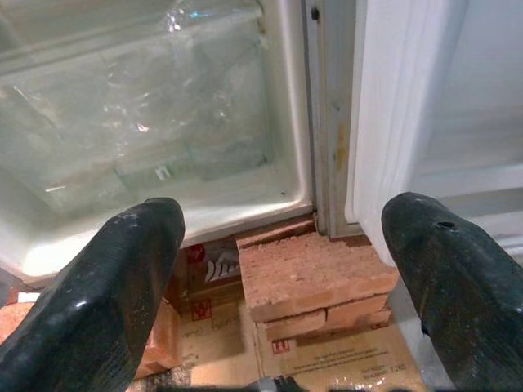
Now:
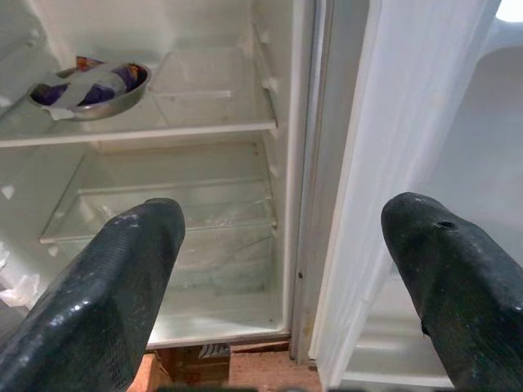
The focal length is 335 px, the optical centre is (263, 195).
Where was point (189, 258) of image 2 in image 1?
[148, 114]
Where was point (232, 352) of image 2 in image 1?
[240, 248]
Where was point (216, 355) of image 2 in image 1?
[227, 275]
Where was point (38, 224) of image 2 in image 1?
out of view
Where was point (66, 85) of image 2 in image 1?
out of view
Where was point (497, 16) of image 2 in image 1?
out of view
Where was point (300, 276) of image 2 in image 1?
[312, 26]
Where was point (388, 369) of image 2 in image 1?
[485, 169]
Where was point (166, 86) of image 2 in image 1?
out of view
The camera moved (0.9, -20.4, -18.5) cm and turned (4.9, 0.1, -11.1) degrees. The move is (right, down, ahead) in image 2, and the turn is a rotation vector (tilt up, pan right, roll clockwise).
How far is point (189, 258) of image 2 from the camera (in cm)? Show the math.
In image 1: (148, 114)
Lens distortion: small
Without the rotation = (148, 114) rotated by (-4.9, -0.1, 11.1) degrees = (164, 123)
Shift in y = 123 - 258 = -135 px
Pixels from centre = 123 - 195 = -72 px
Depth = (focal length × move down - pixels from centre × move ahead) / shift = (335 × (-20.4) - (-72) × (-18.5)) / (-135) = (-6834 - 1332) / (-135) = -8166 / (-135) = 60.5 cm
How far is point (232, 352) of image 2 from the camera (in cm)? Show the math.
In image 1: (240, 248)
Lens distortion: small
Without the rotation = (240, 248) rotated by (-4.9, -0.1, 11.1) degrees = (226, 272)
Shift in y = 272 - 352 = -80 px
Pixels from centre = 272 - 195 = 77 px
Depth = (focal length × move down - pixels from centre × move ahead) / shift = (335 × (-20.4) - 77 × (-18.5)) / (-80) = (-6834 - (-1424.5)) / (-80) = -5409.5 / (-80) = 67.6 cm
